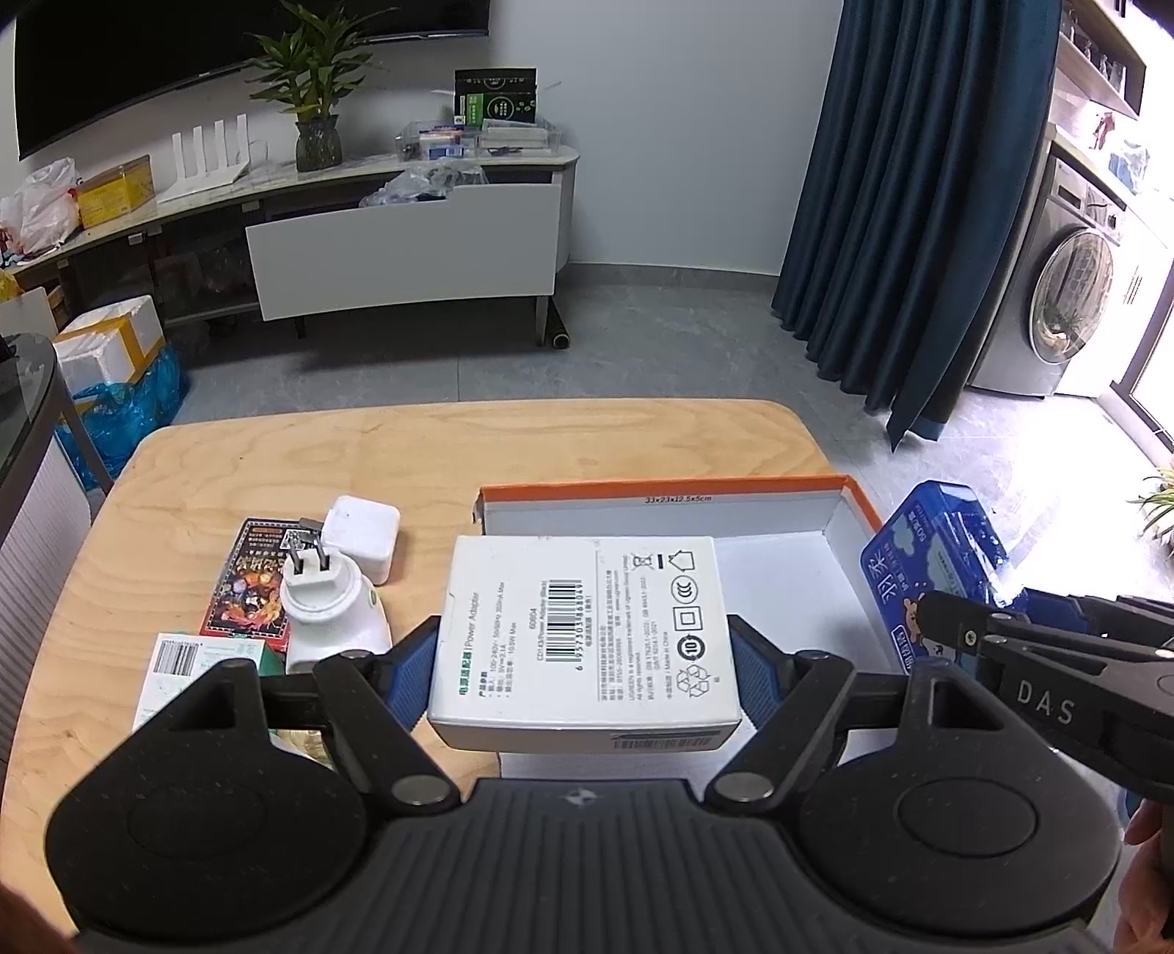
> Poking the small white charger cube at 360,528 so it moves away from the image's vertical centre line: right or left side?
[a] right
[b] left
[a] right
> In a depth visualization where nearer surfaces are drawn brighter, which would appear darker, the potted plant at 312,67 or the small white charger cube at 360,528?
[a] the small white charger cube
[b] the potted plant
[b] the potted plant
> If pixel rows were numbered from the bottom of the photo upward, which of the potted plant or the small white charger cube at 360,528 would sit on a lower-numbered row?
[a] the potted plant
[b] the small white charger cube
[b] the small white charger cube
